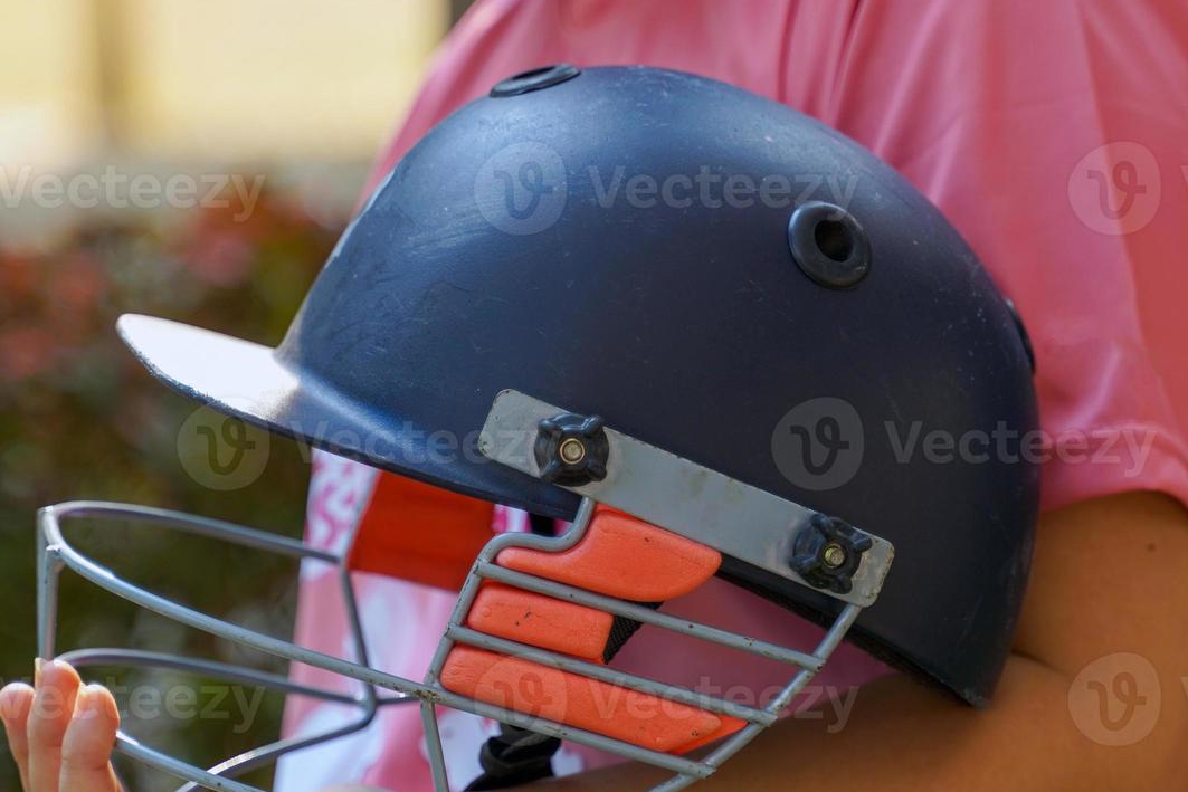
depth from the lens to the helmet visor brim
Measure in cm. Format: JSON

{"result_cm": 87}

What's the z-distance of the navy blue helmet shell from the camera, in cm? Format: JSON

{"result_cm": 85}

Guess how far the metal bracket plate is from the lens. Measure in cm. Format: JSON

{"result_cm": 83}

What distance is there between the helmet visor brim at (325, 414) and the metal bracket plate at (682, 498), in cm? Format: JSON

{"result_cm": 13}

